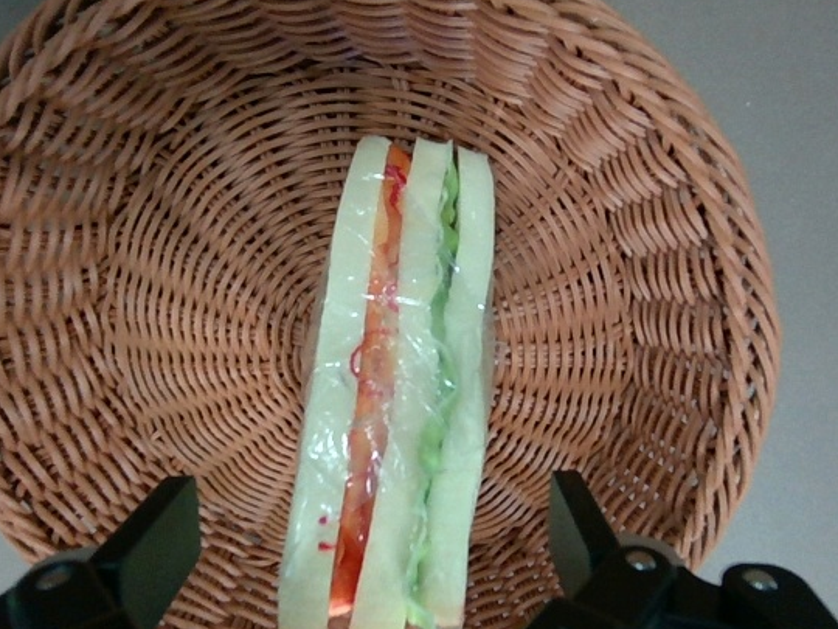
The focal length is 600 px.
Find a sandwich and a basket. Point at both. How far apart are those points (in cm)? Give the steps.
Sandwich: at (399, 385), depth ≈ 16.5 cm
Basket: at (162, 131), depth ≈ 22.8 cm
Gap across the image ≈ 12.9 cm
Depth gap = 22.8 - 16.5 = 6.3 cm
Straight-line distance = √(gap across the image² + depth gap²) = √(12.9² + 6.3²) = 14.4 cm
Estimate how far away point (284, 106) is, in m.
0.226
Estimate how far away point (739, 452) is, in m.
0.210
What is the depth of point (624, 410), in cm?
25.3
